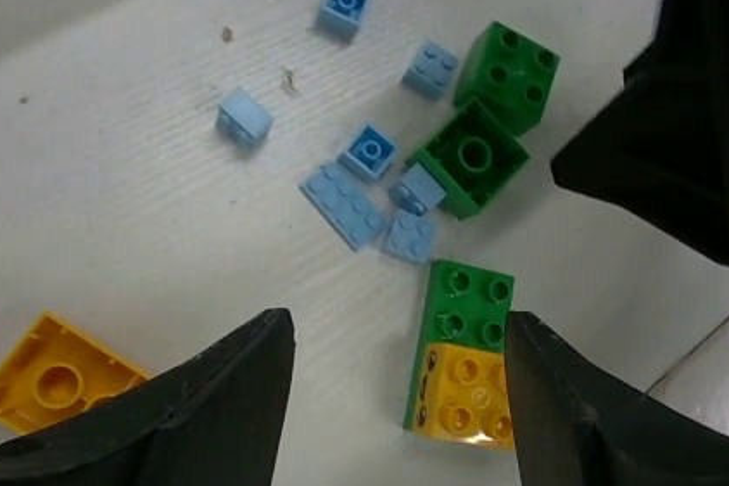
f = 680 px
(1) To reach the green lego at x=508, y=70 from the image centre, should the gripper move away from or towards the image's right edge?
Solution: Towards.
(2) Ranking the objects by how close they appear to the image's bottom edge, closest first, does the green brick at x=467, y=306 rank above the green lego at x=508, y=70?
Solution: Yes.
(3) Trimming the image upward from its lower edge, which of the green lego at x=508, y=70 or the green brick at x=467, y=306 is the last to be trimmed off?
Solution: The green lego.
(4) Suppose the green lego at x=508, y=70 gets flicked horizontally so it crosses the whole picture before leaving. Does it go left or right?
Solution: Left.
